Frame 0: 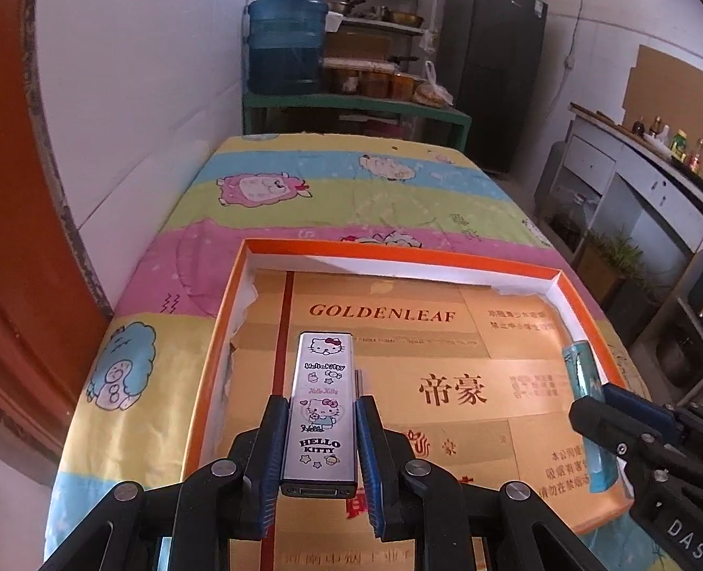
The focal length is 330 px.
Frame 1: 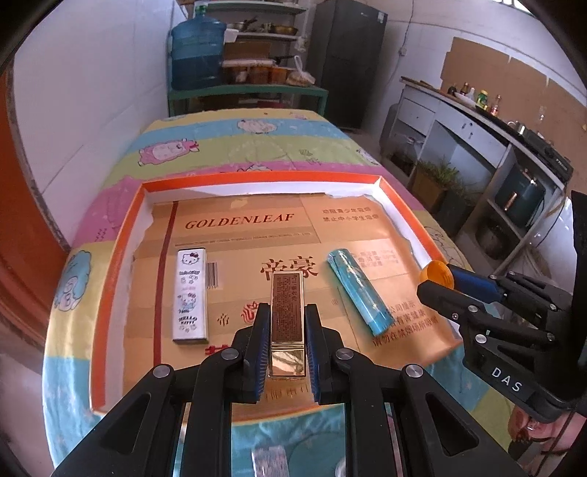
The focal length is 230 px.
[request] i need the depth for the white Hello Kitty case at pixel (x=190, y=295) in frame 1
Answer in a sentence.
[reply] Relative to the camera, the white Hello Kitty case at pixel (x=190, y=295) in frame 1 sits at a depth of 15.1cm.
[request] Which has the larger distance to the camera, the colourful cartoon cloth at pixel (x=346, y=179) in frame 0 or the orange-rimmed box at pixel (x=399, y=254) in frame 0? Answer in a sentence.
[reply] Of the colourful cartoon cloth at pixel (x=346, y=179) in frame 0 and the orange-rimmed box at pixel (x=399, y=254) in frame 0, the more remote from the camera is the colourful cartoon cloth.
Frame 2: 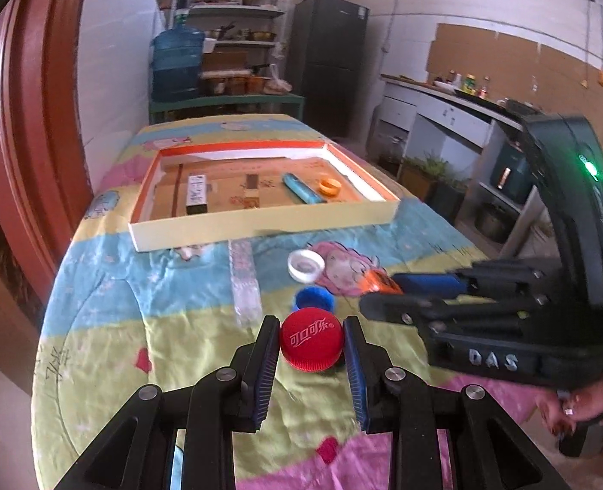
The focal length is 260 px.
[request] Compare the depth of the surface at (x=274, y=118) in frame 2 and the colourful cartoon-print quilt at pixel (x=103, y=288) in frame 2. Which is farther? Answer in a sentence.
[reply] In terms of distance to the camera, between the surface at (x=274, y=118) in frame 2 and the colourful cartoon-print quilt at pixel (x=103, y=288) in frame 2 the larger belongs to the surface at (x=274, y=118) in frame 2.
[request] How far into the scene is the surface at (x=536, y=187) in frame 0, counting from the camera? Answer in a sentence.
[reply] In camera coordinates, the surface at (x=536, y=187) in frame 0 has a depth of 202.1cm.
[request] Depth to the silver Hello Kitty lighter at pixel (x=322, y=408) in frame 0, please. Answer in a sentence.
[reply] The silver Hello Kitty lighter at pixel (x=322, y=408) in frame 0 sits 11.3cm from the camera.
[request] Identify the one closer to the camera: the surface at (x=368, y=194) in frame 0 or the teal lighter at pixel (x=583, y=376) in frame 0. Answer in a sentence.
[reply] Checking the surface at (x=368, y=194) in frame 0 against the teal lighter at pixel (x=583, y=376) in frame 0, the one with less depth is the teal lighter at pixel (x=583, y=376) in frame 0.
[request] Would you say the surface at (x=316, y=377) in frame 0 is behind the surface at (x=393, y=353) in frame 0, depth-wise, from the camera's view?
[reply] no
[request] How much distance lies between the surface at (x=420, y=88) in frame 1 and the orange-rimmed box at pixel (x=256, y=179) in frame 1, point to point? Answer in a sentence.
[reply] The 3D distance between the surface at (x=420, y=88) in frame 1 and the orange-rimmed box at pixel (x=256, y=179) in frame 1 comes to 140.7cm.
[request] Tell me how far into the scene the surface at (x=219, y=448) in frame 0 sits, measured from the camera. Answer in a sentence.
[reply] The camera depth at the surface at (x=219, y=448) in frame 0 is 15.2cm.
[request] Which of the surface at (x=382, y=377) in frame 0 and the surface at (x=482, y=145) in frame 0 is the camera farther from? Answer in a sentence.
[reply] When the surface at (x=382, y=377) in frame 0 and the surface at (x=482, y=145) in frame 0 are compared by camera distance, the farther is the surface at (x=482, y=145) in frame 0.
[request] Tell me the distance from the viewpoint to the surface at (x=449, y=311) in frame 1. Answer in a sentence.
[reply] The surface at (x=449, y=311) in frame 1 sits 11.6cm from the camera.
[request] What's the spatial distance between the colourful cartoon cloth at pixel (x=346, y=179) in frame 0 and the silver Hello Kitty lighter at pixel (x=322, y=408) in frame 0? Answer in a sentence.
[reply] The Euclidean distance from the colourful cartoon cloth at pixel (x=346, y=179) in frame 0 to the silver Hello Kitty lighter at pixel (x=322, y=408) in frame 0 measures 37.4cm.
